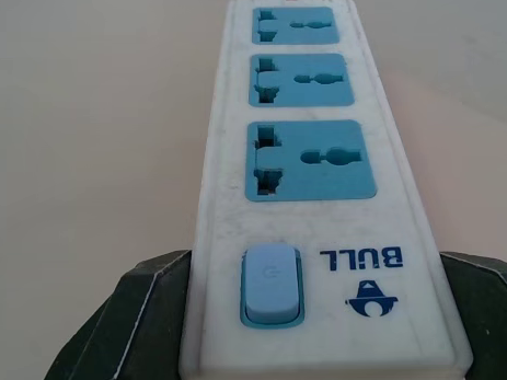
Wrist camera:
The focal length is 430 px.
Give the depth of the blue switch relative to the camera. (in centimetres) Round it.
8 cm

